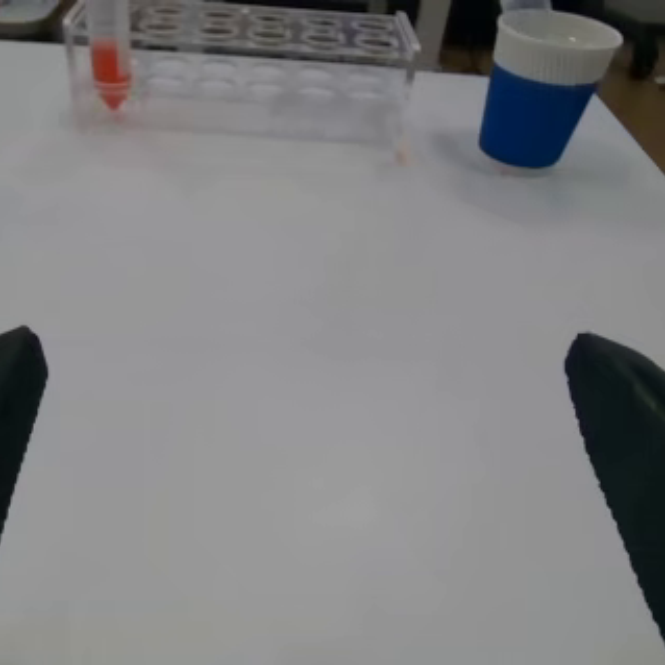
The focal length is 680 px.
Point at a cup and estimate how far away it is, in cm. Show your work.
Position in the image: (555, 51)
Edges: (491, 81), (590, 97)
Apparent size = √((590 − 491)² + (97 − 81)²) = 100 px
Actual size ≈ 6.4 cm
Depth = focal length × actual size / apparent size = 680 × 6.4 / 100 = 43.5 cm
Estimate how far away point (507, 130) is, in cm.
47.0
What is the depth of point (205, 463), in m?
0.28
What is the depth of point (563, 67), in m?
0.42
